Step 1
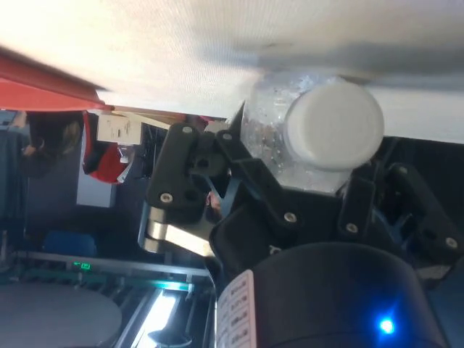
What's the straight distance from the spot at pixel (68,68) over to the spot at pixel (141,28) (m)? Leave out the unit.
0.18
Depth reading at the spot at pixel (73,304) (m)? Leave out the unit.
3.83
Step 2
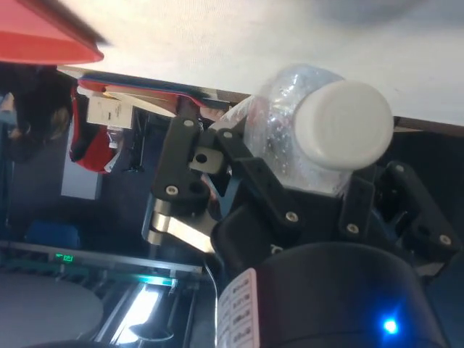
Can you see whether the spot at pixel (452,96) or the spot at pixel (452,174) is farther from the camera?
spot at pixel (452,174)
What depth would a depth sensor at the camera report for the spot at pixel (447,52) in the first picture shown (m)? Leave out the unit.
0.16
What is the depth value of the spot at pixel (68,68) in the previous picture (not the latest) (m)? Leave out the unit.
0.33
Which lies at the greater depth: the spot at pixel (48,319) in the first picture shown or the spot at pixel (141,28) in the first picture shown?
spot at pixel (48,319) in the first picture shown
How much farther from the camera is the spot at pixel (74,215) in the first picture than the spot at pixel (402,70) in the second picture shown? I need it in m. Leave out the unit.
4.22
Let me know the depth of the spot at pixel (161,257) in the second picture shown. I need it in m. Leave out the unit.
4.60
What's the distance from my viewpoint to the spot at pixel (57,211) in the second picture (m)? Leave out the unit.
4.56
